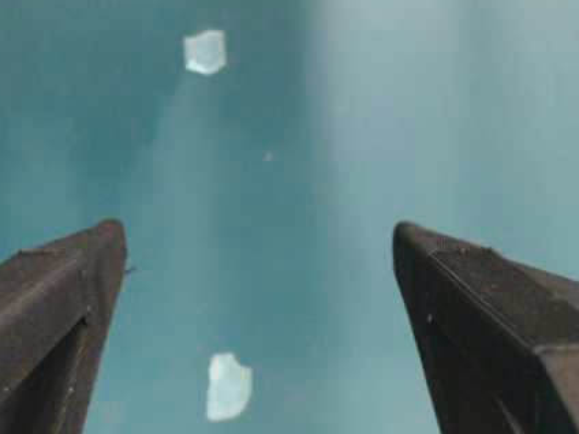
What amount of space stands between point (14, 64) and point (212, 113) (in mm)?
52

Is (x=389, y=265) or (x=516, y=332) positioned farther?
(x=389, y=265)

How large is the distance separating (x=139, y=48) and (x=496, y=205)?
0.321 ft

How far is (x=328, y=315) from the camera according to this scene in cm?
20.9

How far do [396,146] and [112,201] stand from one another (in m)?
0.07

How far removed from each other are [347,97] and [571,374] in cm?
15.0

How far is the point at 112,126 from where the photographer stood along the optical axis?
21.7cm

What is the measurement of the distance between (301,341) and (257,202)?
35mm

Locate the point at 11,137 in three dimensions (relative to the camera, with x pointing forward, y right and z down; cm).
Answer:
(21.6, -6.9, -2.0)

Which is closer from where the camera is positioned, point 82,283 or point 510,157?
point 82,283

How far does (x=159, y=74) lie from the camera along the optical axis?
0.22m

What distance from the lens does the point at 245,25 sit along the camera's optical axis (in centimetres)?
22.3

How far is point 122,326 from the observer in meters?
0.21

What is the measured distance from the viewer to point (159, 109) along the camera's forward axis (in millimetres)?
218

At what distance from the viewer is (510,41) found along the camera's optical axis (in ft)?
0.73

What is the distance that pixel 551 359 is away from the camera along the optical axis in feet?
0.26

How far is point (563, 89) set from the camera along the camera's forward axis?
22.1 centimetres

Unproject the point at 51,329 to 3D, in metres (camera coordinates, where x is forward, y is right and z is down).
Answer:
(0.111, -0.030, 0.014)

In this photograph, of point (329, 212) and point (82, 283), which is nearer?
point (82, 283)

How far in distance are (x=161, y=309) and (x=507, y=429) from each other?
116 millimetres

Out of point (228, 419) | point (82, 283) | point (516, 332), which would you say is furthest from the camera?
point (228, 419)

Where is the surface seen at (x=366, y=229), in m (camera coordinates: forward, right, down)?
(0.213, 0.019, 0.003)

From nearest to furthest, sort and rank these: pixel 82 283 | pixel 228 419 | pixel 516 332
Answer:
pixel 516 332
pixel 82 283
pixel 228 419
